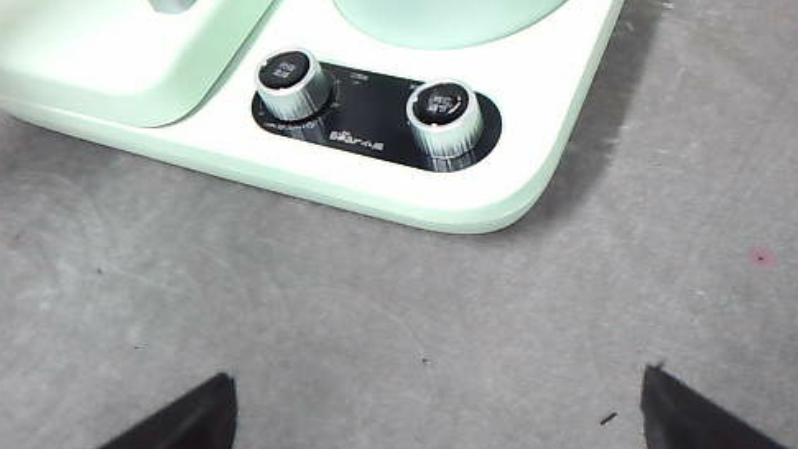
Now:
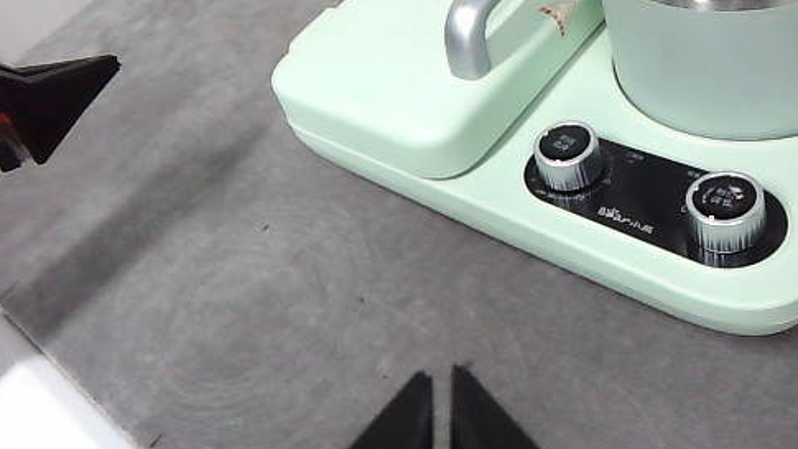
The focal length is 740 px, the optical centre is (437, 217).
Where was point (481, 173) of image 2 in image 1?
[205, 114]
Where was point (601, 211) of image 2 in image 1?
[332, 135]
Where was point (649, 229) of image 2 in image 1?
[379, 146]
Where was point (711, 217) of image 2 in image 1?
[433, 125]
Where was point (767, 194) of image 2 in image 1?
[479, 96]
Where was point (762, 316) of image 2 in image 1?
[491, 212]
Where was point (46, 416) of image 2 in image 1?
out of view
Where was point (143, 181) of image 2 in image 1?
out of view
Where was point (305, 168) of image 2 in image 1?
[14, 139]
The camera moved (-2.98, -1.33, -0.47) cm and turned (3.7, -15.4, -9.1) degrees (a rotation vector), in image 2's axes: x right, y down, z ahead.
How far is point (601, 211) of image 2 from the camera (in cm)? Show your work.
Match in image 1: (332, 135)
Lens distortion: small
Without the rotation = (332, 135) rotated by (-3.7, 15.4, 9.1) degrees = (542, 184)
Shift in x = 542 - 601 = -59 px
Pixels from centre = 542 - 437 = 105 px
Depth = (focal length * move right - pixels from centre * move ahead) / shift = (740 * (-2.98) - 105 * (-0.47)) / (-59) = (-2205.2 - (-49.35)) / (-59) = -2155.85 / (-59) = 36.5 cm
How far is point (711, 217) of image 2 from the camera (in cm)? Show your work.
Match in image 1: (433, 125)
Lens distortion: small
Without the rotation = (433, 125) rotated by (-3.7, 15.4, 9.1) degrees = (647, 187)
Shift in x = 647 - 711 = -64 px
Pixels from centre = 647 - 437 = 210 px
Depth = (focal length * move right - pixels from centre * move ahead) / shift = (740 * (-2.98) - 210 * (-0.47)) / (-64) = (-2205.2 - (-98.7)) / (-64) = -2106.5 / (-64) = 32.9 cm
